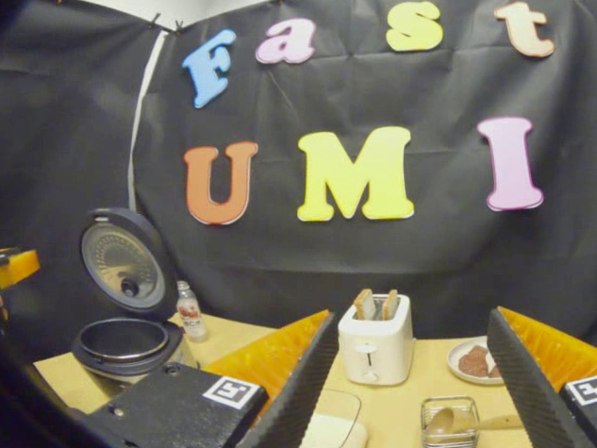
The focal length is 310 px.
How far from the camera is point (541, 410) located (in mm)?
53

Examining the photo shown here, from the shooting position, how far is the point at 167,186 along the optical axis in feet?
3.393

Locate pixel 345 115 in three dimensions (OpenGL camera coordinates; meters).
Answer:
(0.133, 0.386, -0.887)

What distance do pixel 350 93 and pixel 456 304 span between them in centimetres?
80.6

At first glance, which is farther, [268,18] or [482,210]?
[268,18]

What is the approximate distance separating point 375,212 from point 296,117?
17.65 inches

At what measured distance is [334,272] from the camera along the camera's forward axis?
0.888 m

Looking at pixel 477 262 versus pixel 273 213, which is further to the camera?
pixel 273 213

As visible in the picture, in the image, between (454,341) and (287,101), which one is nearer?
(454,341)

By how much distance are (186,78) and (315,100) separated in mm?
564

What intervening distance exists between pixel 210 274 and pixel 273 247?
0.270 m

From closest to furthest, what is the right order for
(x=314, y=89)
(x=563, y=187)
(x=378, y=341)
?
1. (x=378, y=341)
2. (x=563, y=187)
3. (x=314, y=89)

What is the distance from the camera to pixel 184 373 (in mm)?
88

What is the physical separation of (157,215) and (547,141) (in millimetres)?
1316

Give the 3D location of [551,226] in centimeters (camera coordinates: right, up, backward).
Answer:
(67.7, -2.6, -60.9)

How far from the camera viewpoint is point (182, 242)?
1032 millimetres

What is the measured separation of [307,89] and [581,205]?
969 mm

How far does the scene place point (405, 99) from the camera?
812 millimetres

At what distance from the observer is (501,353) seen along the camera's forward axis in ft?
0.345

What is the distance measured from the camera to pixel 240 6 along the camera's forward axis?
1045 mm

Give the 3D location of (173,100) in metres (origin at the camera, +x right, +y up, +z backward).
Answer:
(-0.536, 0.503, -1.022)

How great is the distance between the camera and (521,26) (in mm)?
611

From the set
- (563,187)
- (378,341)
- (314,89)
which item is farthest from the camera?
(314,89)
